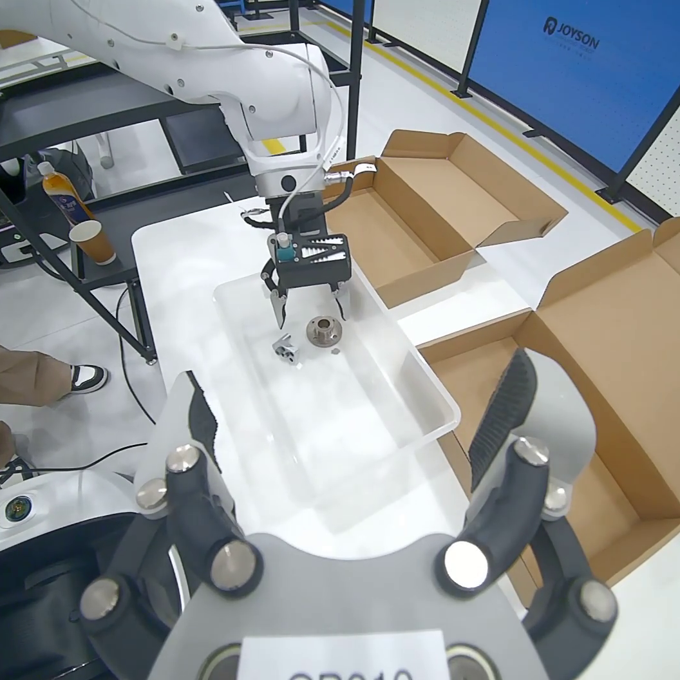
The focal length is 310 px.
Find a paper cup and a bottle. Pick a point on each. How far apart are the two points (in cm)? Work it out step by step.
Paper cup: pixel (88, 234), depth ≈ 73.4 cm
Bottle: pixel (56, 185), depth ≈ 72.2 cm
Offset across the image ≈ 15.3 cm
Depth offset = 73.4 − 72.2 = 1.2 cm
Total distance = √(offset across the image² + depth offset²) = √(15.3² + 1.2²) = 15.3 cm
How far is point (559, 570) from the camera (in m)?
0.069
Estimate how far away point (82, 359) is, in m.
1.035
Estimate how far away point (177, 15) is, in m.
0.235
